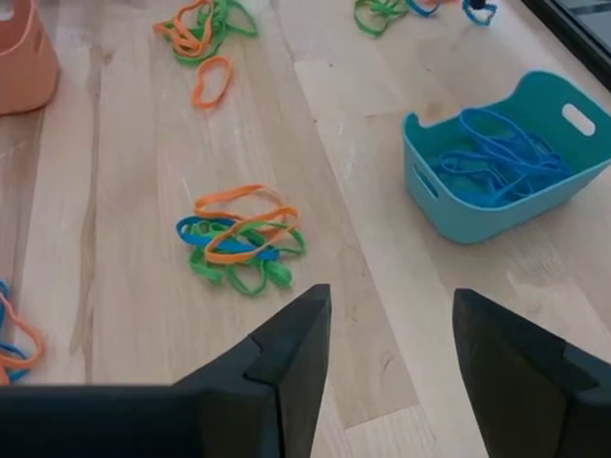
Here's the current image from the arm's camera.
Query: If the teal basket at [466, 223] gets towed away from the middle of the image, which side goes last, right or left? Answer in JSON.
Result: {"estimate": "left"}
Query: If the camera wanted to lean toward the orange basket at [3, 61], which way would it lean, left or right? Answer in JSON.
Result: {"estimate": "left"}
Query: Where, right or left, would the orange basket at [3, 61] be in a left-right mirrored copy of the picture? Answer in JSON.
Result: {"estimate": "right"}
